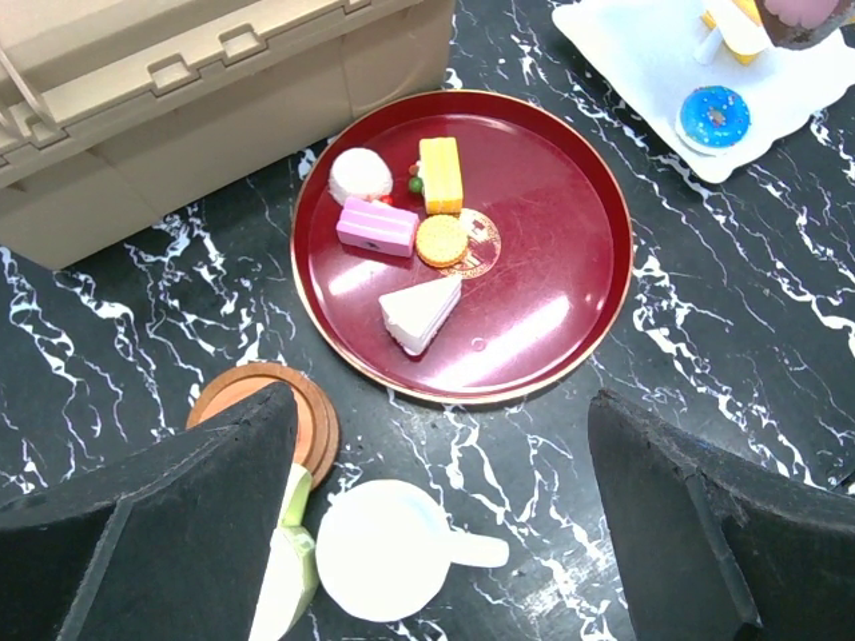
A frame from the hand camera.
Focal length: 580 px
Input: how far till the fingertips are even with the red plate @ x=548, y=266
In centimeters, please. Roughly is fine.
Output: The red plate @ x=548, y=266: 30cm.
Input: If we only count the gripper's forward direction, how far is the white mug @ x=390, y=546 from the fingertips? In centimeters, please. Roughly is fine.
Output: I'd say 5cm.
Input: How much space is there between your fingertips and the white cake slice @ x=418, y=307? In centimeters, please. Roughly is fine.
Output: Approximately 32cm.
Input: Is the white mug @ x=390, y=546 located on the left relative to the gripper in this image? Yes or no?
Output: yes
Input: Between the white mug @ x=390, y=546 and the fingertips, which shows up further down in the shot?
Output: In the shot, the white mug @ x=390, y=546 appears further down.
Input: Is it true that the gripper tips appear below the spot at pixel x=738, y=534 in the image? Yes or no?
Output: No.
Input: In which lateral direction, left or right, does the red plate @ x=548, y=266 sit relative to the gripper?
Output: I'm going with right.
